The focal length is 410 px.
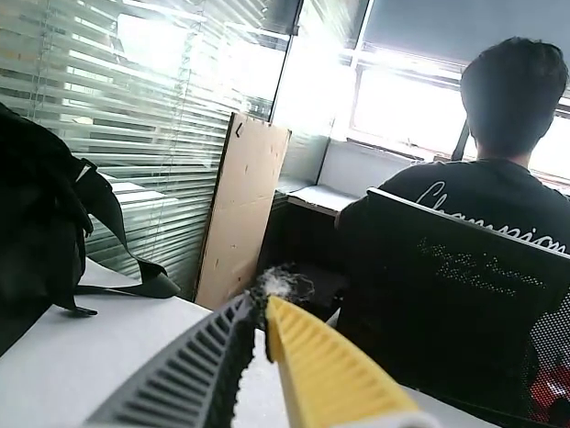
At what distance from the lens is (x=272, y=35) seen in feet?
3.713

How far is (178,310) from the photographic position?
0.521m

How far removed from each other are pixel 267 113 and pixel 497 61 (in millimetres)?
655

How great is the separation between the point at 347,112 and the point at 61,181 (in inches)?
75.74

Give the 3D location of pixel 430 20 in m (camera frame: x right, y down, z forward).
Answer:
(0.689, -0.917, 1.977)

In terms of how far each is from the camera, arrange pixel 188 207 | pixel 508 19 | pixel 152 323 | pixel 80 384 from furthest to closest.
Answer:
pixel 508 19
pixel 188 207
pixel 152 323
pixel 80 384

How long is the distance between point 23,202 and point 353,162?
1.870 meters

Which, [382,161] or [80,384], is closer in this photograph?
[80,384]

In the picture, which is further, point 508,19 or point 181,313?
point 508,19

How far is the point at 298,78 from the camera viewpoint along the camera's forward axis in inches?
55.85

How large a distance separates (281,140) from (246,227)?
1.034ft

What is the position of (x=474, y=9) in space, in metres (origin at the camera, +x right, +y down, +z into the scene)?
(0.872, -0.942, 1.918)

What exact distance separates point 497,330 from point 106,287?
519 mm

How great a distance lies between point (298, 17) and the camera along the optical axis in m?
1.243

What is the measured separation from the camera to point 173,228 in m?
0.966

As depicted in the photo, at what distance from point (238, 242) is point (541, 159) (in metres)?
1.544

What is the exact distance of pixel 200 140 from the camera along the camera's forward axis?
0.961 meters

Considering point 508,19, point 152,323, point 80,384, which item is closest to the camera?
point 80,384

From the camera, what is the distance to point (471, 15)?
1923mm

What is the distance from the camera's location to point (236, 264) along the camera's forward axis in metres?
1.356

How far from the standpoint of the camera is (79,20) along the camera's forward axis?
587 mm

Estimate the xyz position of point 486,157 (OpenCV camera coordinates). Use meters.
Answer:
(0.409, -0.115, 0.846)

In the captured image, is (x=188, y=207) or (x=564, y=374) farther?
(x=188, y=207)
